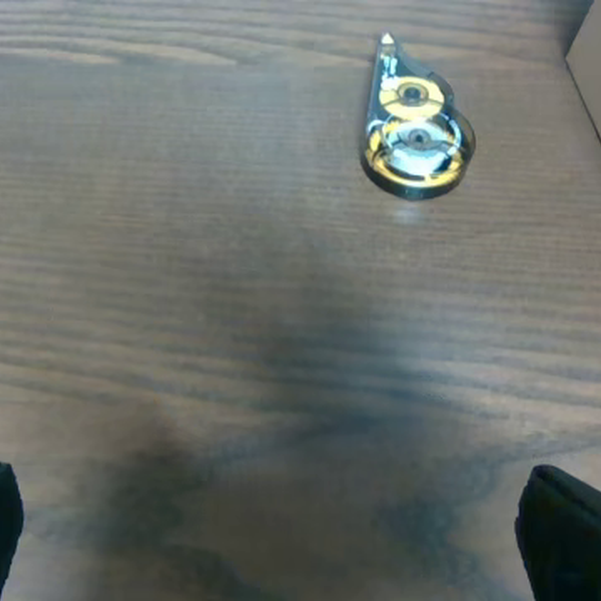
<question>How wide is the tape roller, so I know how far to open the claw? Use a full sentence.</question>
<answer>A grasp on the tape roller requires a jaw opening of about 4.4 centimeters.</answer>
